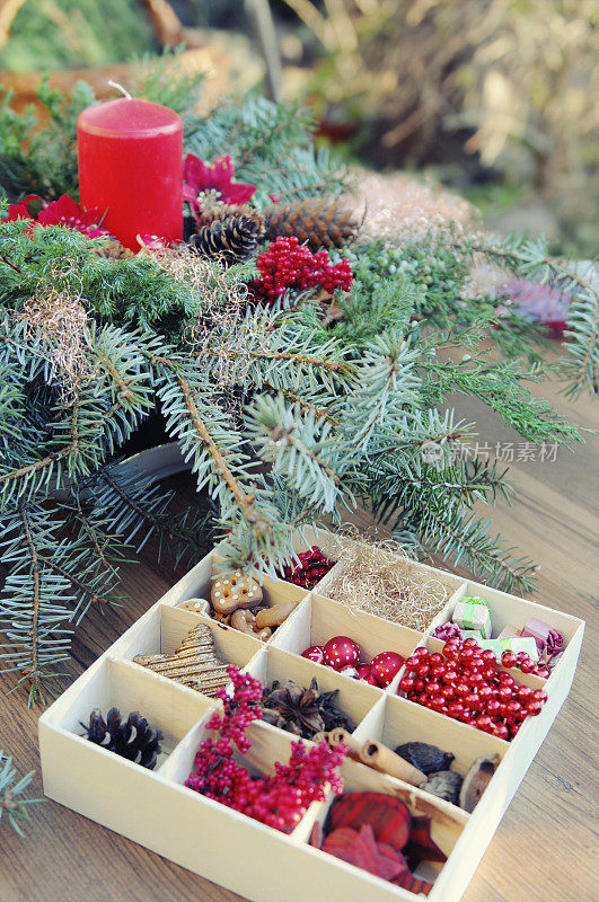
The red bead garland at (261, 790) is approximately 0.056 metres in width.
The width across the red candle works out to 0.080 metres.
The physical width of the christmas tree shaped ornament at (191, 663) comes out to 0.040 metres.
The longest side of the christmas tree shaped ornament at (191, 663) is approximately 0.061 metres.
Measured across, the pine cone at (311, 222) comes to 0.041 metres.
